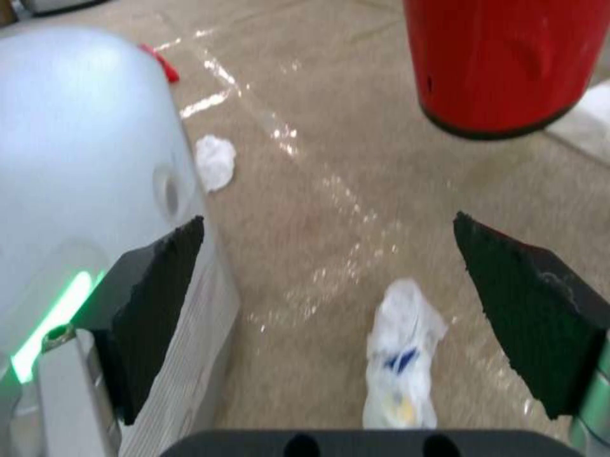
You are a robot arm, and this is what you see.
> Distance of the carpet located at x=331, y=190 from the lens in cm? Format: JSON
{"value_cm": 51.5}
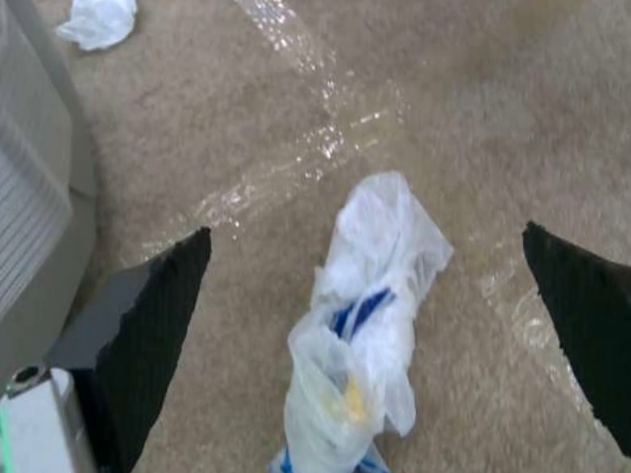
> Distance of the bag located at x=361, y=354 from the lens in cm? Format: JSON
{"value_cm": 17.6}
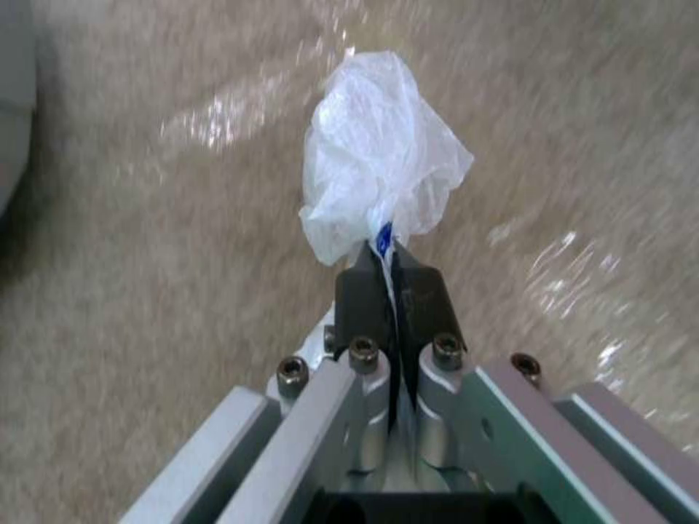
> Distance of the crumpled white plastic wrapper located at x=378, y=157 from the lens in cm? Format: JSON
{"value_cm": 14.6}
